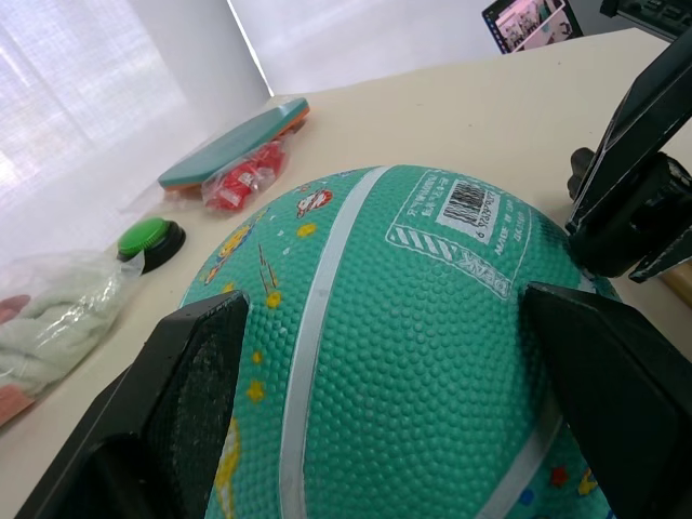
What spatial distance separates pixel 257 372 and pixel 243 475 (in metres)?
0.023

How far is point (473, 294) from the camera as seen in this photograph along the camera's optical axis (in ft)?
0.318

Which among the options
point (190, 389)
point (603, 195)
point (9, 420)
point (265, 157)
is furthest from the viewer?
point (265, 157)

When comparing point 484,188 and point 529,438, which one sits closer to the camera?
point 529,438

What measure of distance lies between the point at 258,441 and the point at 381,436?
0.028 metres

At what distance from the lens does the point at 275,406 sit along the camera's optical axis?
9.2 cm

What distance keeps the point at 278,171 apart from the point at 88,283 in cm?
25.7

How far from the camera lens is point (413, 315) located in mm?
92

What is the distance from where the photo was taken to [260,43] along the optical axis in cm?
101.5

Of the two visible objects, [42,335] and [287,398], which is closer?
[287,398]

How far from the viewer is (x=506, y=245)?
0.108 meters

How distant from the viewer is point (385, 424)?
0.085m

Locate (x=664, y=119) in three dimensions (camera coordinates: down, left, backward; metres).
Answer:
(-0.030, -0.069, -0.091)

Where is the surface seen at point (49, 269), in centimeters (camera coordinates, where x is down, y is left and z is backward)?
(1.4, 33.6, -47.5)

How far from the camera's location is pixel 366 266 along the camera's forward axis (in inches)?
3.90

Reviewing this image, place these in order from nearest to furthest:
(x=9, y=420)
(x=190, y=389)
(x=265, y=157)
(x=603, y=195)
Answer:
1. (x=190, y=389)
2. (x=603, y=195)
3. (x=9, y=420)
4. (x=265, y=157)

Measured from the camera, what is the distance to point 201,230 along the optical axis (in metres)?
0.519

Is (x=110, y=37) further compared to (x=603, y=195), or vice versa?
(x=110, y=37)

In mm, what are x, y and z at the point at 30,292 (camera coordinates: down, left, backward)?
(37, 335, -446)

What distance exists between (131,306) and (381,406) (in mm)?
428

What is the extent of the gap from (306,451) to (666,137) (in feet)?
0.340

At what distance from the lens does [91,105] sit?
69.5 cm
